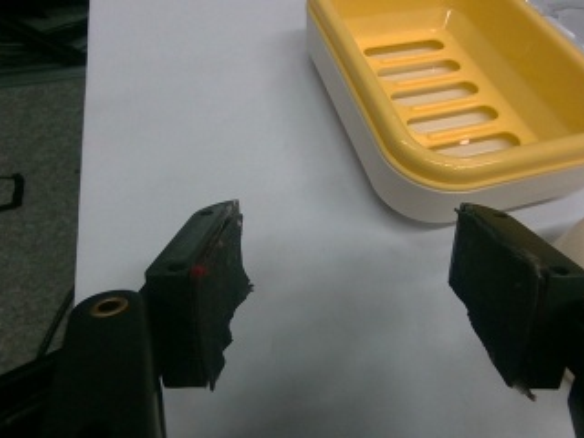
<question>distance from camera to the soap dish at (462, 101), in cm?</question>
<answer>Roughly 17.3cm</answer>
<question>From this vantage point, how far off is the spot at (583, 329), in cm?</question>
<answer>Roughly 6.5cm</answer>
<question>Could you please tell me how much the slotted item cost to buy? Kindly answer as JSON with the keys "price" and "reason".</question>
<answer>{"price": null, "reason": "The price can't be told from the photo."}</answer>
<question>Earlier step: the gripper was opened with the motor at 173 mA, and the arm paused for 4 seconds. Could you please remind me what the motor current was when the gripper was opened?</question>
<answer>It was 173 mA.</answer>
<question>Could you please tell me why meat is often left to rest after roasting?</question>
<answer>Resting lets the juices settle back through the meat, so less is lost when it is carved.</answer>
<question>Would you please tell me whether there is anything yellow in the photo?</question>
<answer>Yes, there is something yellow in the photo.</answer>
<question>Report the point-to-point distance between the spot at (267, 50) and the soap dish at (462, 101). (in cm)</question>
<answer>Roughly 10.5cm</answer>
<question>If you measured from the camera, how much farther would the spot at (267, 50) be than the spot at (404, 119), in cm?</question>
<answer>Roughly 4.6cm</answer>
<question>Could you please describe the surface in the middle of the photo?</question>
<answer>It is a plain, smooth white surface, like a tabletop.</answer>
